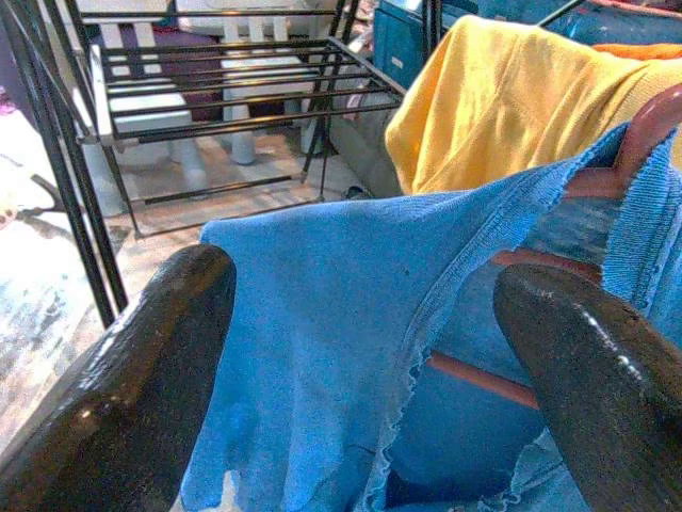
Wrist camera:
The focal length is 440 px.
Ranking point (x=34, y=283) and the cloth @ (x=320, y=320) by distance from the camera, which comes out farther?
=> Point (x=34, y=283)
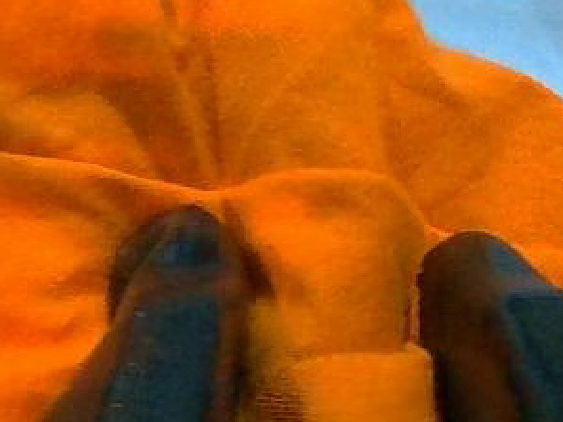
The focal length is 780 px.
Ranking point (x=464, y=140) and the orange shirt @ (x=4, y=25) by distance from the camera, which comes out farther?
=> Point (x=464, y=140)
